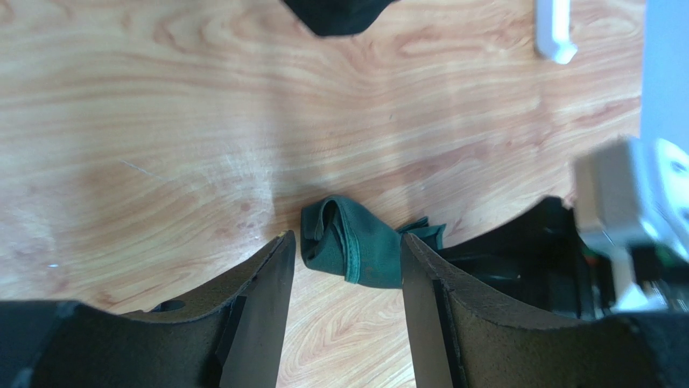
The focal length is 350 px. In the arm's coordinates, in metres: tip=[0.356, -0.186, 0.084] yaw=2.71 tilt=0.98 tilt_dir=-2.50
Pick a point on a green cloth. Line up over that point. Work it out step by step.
Green cloth: at (350, 243)
Where the gripper would land: (276, 222)
Offset right in the picture ≈ 0.033 m
Offset up in the picture ≈ -0.011 m
Picture right, in the arm's axes = (cos(yaw), sin(yaw)) = (cos(2.71), sin(2.71)) = (-0.908, 0.418)
Picture up, in the arm's axes = (-sin(yaw), cos(yaw)) = (-0.418, -0.908)
Move = offset right · picture right + offset up · picture up = 0.033 · (-0.908, 0.418) + (-0.011) · (-0.418, -0.908) = (-0.025, 0.024) m
Goal = tip + move = (0.356, -0.186) + (-0.025, 0.024) = (0.331, -0.162) m
Distance to move = √((-0.025)² + 0.024²) = 0.035 m
Lined up before moving (within 0.02 m)? 0.035 ≥ 0.02, so no
